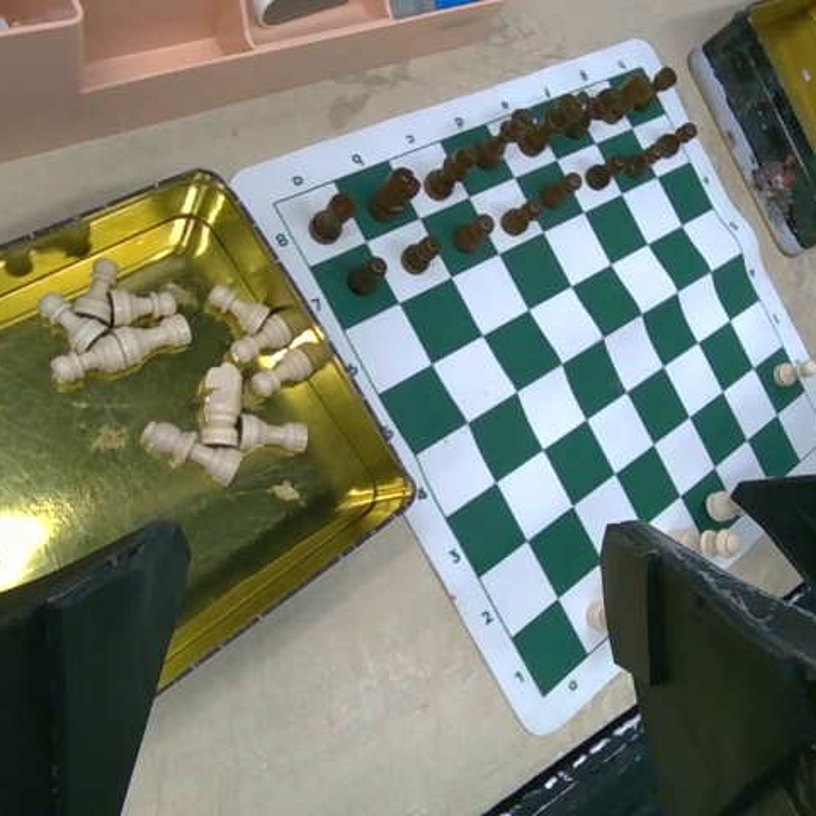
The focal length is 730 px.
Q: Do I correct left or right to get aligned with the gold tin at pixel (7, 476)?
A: Left, that's it.
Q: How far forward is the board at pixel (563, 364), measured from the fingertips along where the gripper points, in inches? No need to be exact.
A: Looks like 9 inches.
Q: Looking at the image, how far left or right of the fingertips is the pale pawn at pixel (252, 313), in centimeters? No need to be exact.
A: Just about 8 centimeters to the left.
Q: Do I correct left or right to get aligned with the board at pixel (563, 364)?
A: My answer: right.
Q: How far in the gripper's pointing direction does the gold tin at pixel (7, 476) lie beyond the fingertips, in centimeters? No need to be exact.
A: 10 centimeters from the fingertips.
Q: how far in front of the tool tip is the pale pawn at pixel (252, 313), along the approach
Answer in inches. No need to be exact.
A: Approximately 7 inches.
